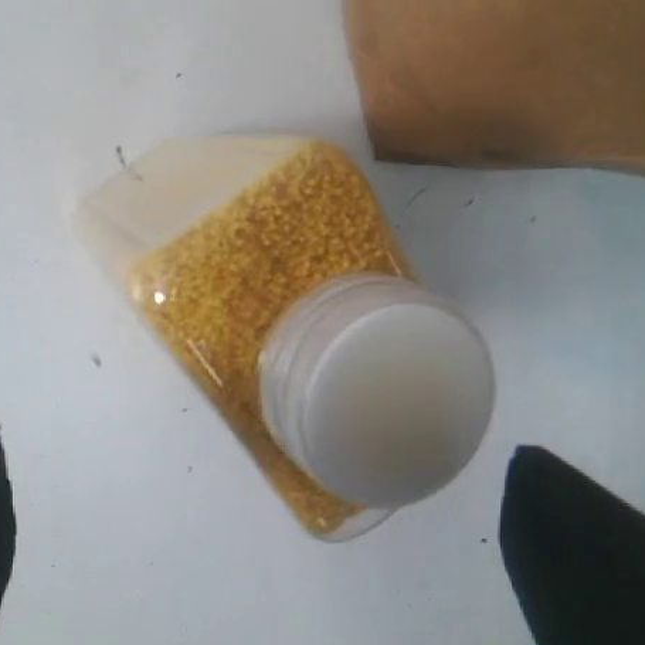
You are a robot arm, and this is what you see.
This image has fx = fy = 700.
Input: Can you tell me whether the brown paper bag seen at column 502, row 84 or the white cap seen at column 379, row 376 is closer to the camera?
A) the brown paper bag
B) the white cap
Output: B
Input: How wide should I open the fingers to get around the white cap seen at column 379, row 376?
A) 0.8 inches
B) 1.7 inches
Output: B
